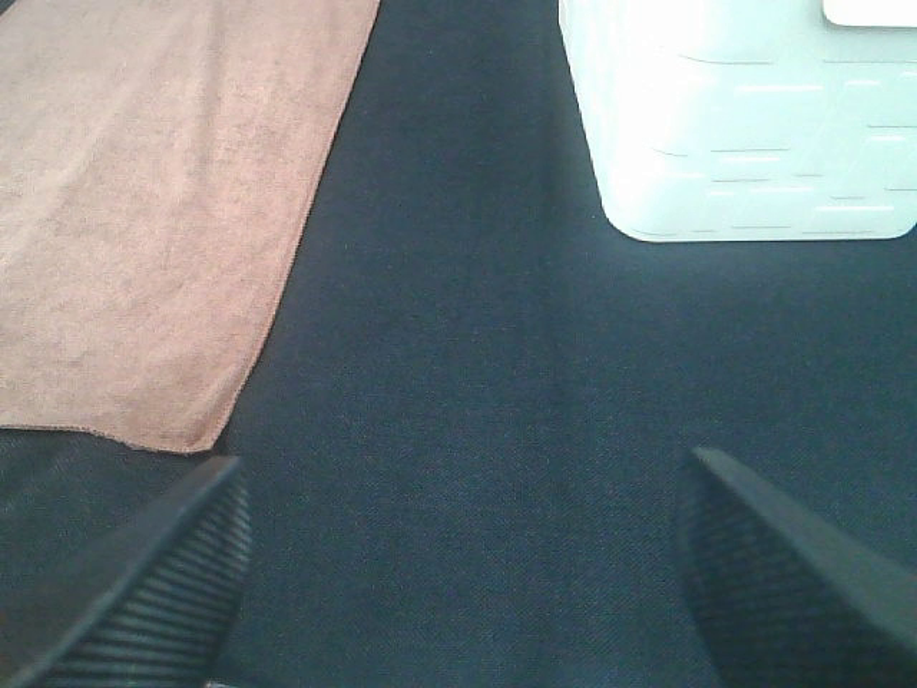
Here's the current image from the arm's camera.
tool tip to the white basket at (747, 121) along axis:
11.5 inches
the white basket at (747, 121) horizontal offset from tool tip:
Right 6.3 inches
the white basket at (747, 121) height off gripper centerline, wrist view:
Up 1.3 inches
